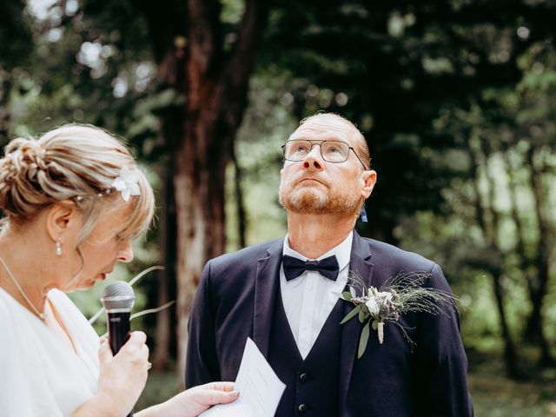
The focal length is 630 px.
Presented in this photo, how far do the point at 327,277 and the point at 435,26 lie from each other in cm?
748

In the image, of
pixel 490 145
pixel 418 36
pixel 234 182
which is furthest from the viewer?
pixel 234 182

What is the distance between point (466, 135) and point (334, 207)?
711 cm

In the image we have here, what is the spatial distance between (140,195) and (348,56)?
672cm

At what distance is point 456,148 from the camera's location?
9016 millimetres

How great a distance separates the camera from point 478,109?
9547 millimetres

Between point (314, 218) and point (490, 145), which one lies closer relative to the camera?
point (314, 218)

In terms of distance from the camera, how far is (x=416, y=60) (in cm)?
811

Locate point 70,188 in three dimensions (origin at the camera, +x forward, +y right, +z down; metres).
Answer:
(1.76, -0.58, -0.06)

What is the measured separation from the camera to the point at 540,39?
7.73 m

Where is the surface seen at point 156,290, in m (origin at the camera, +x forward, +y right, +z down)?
(16.19, -3.13, 2.12)

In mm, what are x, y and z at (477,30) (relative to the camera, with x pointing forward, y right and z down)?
(11781, 3753, -3344)

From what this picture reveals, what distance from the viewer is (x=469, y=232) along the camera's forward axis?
15.5 metres

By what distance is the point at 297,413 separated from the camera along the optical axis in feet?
7.47

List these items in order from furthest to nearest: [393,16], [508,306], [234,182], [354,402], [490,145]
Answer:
1. [508,306]
2. [234,182]
3. [490,145]
4. [393,16]
5. [354,402]

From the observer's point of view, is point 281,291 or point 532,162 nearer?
point 281,291

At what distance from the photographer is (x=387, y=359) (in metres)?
2.31

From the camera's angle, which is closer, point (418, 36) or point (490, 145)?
point (418, 36)

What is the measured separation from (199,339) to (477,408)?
8.95 metres

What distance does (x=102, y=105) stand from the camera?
7016mm

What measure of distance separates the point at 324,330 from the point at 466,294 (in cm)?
1040

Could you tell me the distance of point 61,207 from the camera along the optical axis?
1769 mm

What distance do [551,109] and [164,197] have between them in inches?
342
